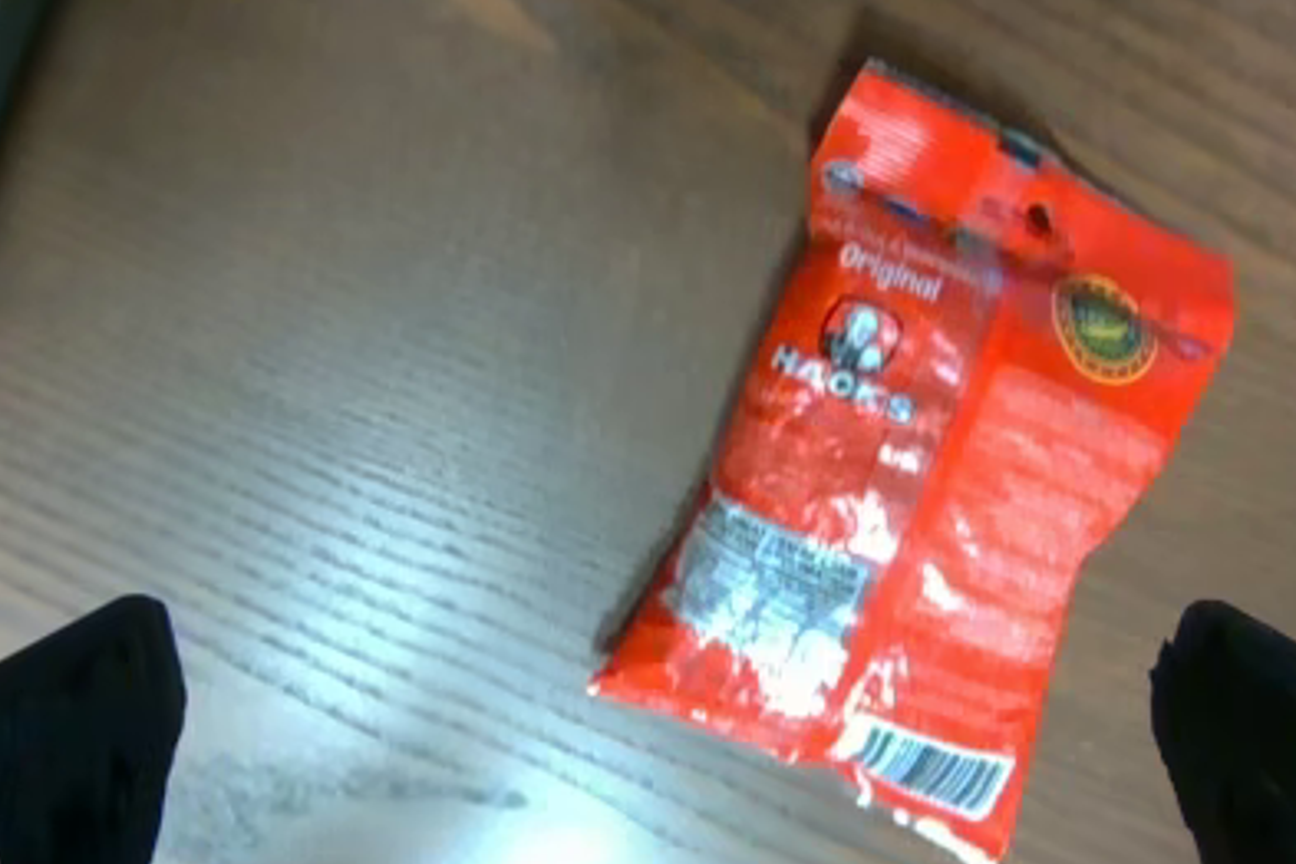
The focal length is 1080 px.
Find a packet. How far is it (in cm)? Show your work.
Position in the image: (1000, 324)
Edges: (796, 763), (1059, 162)
Size in pixels = sqrt((1059 - 796)^2 + (763 - 162)^2) = 656 px
Actual size ≈ 15.8 cm
Depth = focal length * actual size / size in pixels = 1080 * 15.8 / 656 = 26.0 cm
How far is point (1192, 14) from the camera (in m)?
0.274
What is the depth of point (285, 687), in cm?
27.5
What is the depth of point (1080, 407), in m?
0.245
